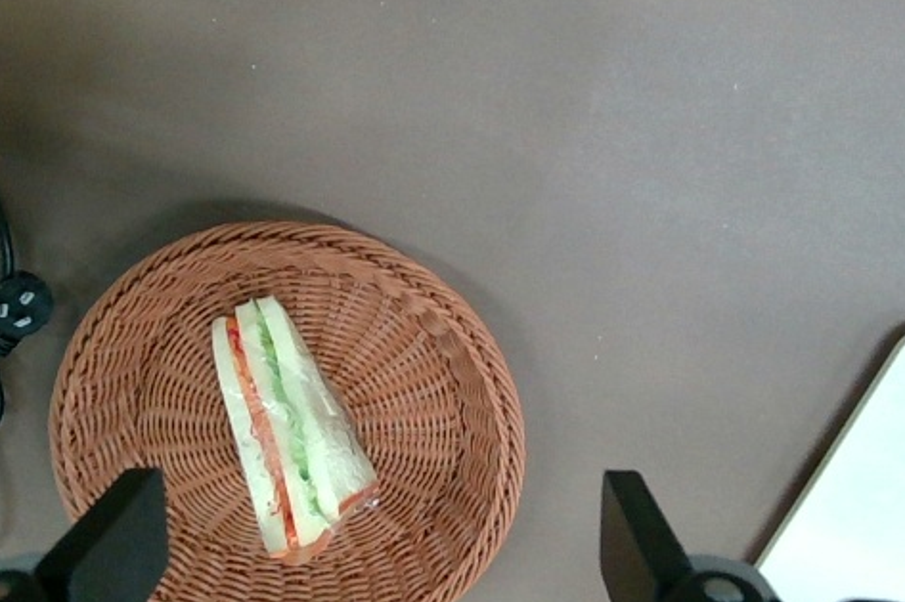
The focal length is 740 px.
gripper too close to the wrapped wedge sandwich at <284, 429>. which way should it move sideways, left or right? Right
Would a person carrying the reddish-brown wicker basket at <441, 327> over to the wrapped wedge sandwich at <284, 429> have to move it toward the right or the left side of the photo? Left
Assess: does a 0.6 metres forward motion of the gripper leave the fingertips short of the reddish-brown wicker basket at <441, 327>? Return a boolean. False
